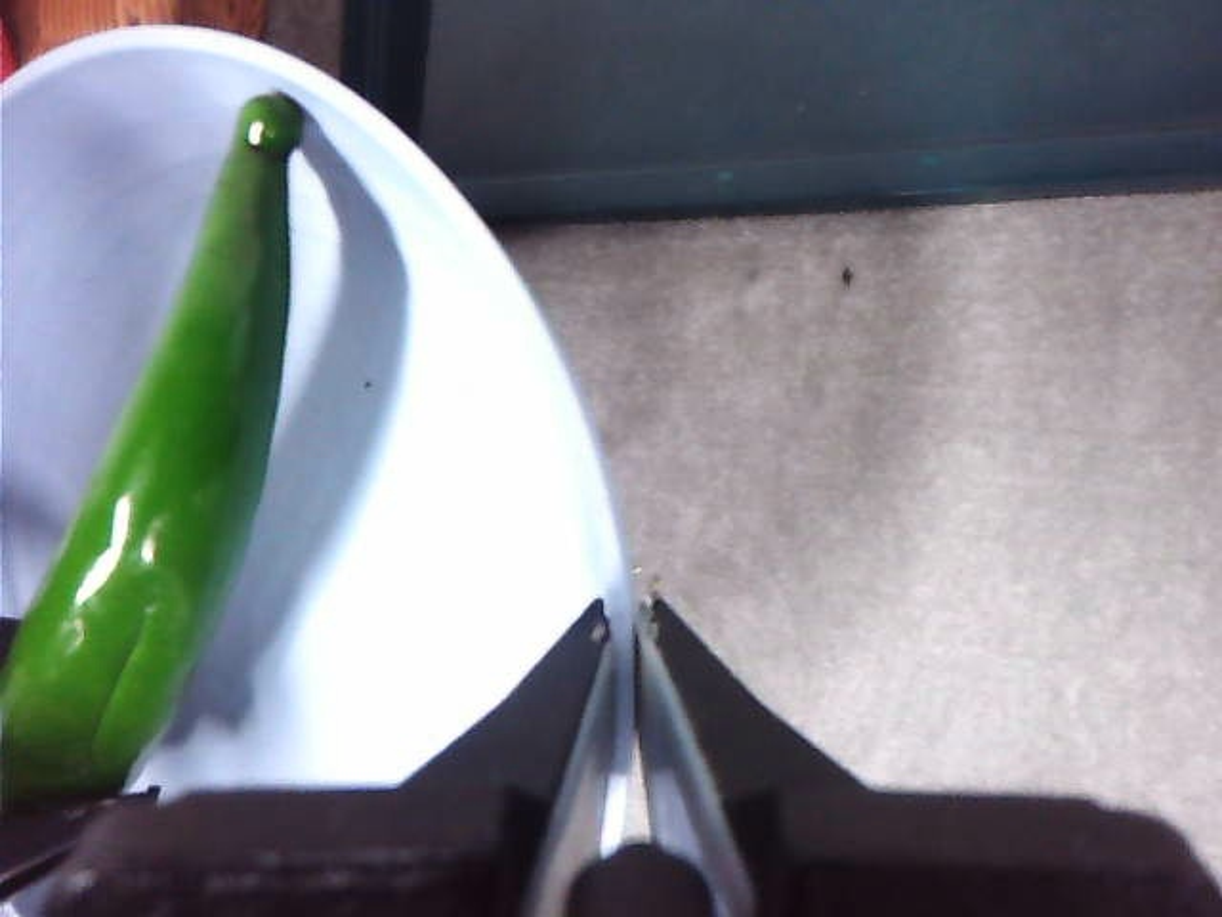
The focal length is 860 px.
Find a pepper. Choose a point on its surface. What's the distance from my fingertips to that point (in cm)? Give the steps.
Where the fingertips would meet: at (633, 662), depth ≈ 12.3 cm
Pepper: at (174, 480), depth ≈ 14.2 cm
Forward = object depth - fingertip depth = 14.2 - 12.3 = 1.9 cm
Right of the fingertips ≈ -7.5 cm
Down from the fingertips ≈ -2.6 cm
Straight-line distance = √(forward² + right² + down²) = √(1.9² + (-7.5)² + (-2.6)²) = 8.2 cm
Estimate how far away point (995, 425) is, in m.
0.198
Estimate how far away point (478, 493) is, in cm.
15.3
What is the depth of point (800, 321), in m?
0.217
